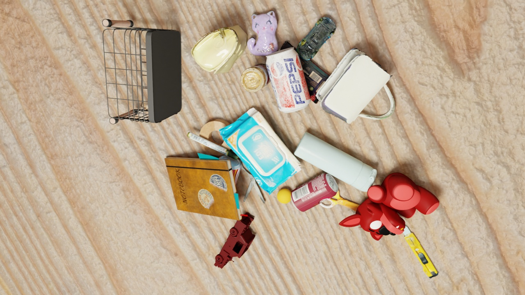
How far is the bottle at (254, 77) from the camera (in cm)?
88.6
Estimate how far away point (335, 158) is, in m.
0.90
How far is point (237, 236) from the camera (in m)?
1.02
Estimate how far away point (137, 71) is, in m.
0.84
